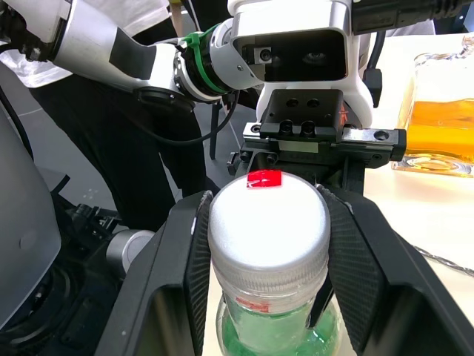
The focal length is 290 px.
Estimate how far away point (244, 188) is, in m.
0.094
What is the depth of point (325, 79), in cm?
12.4
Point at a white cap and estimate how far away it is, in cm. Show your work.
Position in the image: (269, 233)
Edge pixels: (265, 187), (275, 313)
Apparent size = sqrt((275 - 265)**2 + (313 - 187)**2) = 126 px
Actual size ~ 3.8 cm
Distance = focal length * actual size / apparent size = 290 * 3.8 / 126 = 8.7 cm
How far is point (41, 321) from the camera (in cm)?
32.3
